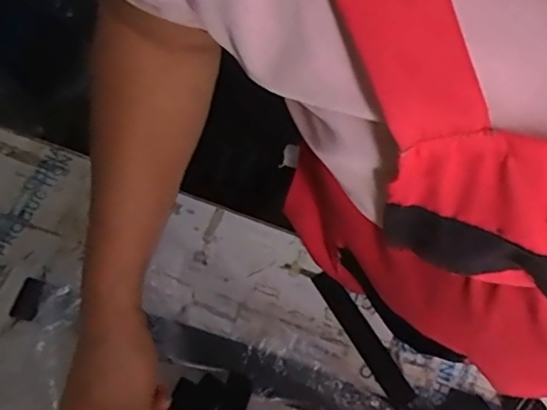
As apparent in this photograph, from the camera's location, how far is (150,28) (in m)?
0.43

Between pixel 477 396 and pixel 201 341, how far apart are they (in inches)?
10.09

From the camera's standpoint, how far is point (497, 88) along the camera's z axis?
0.639 feet

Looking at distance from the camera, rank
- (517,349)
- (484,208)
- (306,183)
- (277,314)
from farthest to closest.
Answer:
(277,314) → (306,183) → (517,349) → (484,208)

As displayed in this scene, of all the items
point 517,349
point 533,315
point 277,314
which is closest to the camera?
point 533,315

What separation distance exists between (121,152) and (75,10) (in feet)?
2.34

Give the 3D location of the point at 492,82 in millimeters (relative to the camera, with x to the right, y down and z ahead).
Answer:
(75, -41, 194)

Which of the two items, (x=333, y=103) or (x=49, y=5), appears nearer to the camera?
(x=333, y=103)

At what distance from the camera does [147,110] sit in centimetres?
43.1

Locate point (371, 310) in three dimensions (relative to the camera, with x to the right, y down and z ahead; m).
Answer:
(0.096, 0.102, 0.554)

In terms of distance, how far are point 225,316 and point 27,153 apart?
277 mm

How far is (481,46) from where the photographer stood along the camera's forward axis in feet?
0.62

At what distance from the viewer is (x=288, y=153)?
499 mm

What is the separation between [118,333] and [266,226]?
223 mm

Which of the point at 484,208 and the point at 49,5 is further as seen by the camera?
the point at 49,5

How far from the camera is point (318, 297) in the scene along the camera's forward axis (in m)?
0.56

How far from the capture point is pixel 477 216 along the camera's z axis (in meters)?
0.23

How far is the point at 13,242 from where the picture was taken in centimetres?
60.9

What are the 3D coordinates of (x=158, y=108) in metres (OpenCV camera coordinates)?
(-0.079, -0.068, 0.436)

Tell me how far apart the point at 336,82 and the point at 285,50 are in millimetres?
22

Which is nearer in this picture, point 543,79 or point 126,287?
point 543,79

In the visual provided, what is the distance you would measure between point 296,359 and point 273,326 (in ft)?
0.12

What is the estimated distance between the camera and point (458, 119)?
0.663 ft
